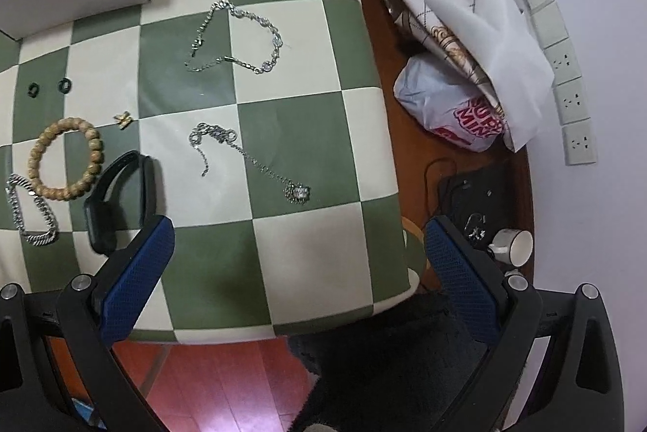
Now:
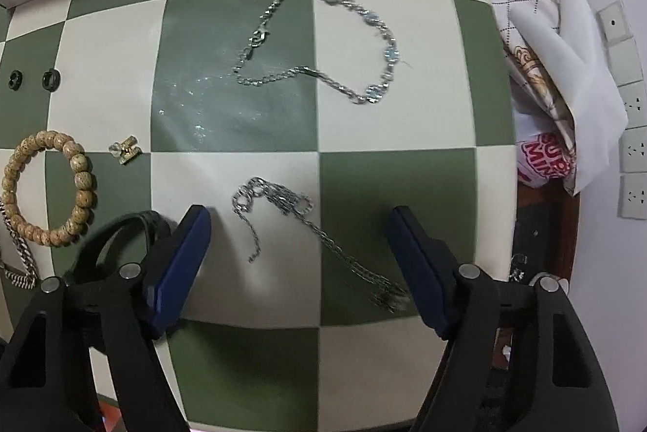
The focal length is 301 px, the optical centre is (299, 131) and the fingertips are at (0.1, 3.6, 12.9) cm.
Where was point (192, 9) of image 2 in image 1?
[156, 31]
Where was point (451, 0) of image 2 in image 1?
[321, 1]
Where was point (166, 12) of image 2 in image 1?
[141, 34]
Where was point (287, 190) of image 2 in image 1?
[220, 128]
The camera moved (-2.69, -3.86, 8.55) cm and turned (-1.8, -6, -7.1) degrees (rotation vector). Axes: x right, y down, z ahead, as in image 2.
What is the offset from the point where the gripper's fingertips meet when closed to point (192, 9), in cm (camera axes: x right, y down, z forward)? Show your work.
Same point in image 1: (156, 31)
Lens distortion: too large to triangulate
Estimated depth: about 13.4 cm
Right of the camera: about -5.3 cm
Down from the camera: about -6.1 cm
From the fingertips = (right, down, depth) - fingertips = (-5.3, -6.1, 13.4) - (0.1, 3.6, 12.9) = (-5.4, -9.7, 0.5) cm
Between the fingers? no
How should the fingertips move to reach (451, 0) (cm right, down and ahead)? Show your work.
Same point in image 1: (321, 1)
Lens distortion: too large to triangulate
Estimated depth: about 13.6 cm
Right of the camera: about 8.2 cm
Down from the camera: about -7.1 cm
From the fingertips = (right, down, depth) - fingertips = (8.2, -7.1, 13.6) - (0.1, 3.6, 12.9) = (8.1, -10.7, 0.7) cm
Between the fingers? no
